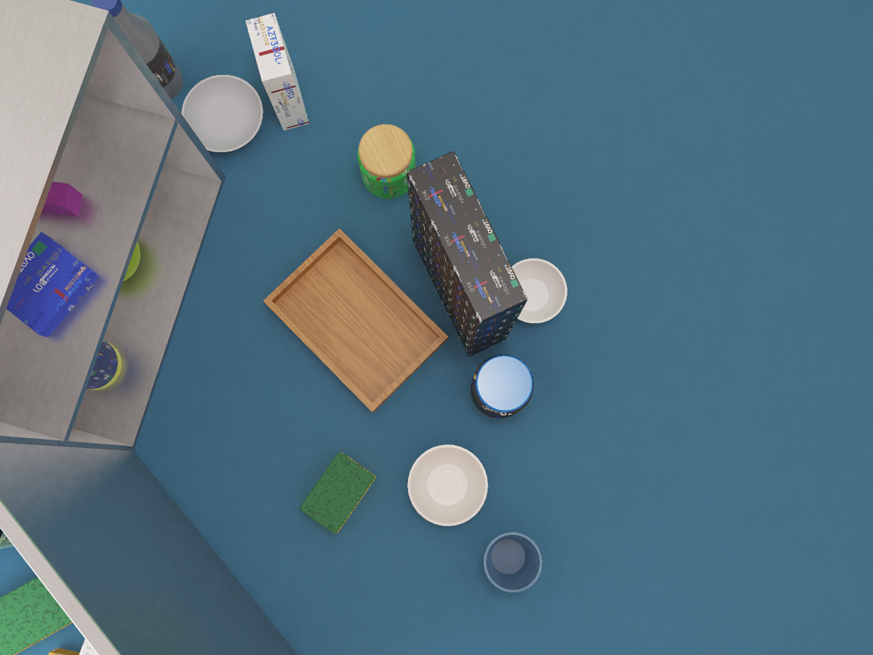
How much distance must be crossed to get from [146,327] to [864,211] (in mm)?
995

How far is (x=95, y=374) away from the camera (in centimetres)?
115.8

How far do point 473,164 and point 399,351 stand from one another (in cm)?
28.2

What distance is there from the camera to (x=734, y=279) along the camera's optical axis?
49.84 inches

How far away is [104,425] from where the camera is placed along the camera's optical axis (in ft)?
4.010

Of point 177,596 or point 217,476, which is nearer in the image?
point 177,596

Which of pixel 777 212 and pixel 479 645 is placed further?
pixel 777 212

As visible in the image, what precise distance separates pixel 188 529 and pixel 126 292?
330 millimetres

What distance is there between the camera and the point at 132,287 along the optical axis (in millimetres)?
1250

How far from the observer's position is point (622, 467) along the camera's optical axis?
122.7cm

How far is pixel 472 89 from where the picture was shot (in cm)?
130.7

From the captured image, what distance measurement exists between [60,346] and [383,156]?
45.3 centimetres

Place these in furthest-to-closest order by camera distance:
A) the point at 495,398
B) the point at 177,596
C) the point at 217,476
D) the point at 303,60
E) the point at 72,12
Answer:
the point at 303,60 > the point at 217,476 > the point at 495,398 > the point at 177,596 > the point at 72,12

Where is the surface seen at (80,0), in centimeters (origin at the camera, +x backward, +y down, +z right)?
(-132.5, -46.8, -51.0)

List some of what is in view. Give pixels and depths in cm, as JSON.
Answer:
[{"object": "sponge", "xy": [337, 493], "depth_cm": 119.2}]

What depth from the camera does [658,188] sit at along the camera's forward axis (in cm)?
128.5

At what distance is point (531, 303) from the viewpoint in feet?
4.121

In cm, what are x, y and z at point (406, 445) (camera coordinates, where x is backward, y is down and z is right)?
(-123.0, 15.6, -4.0)
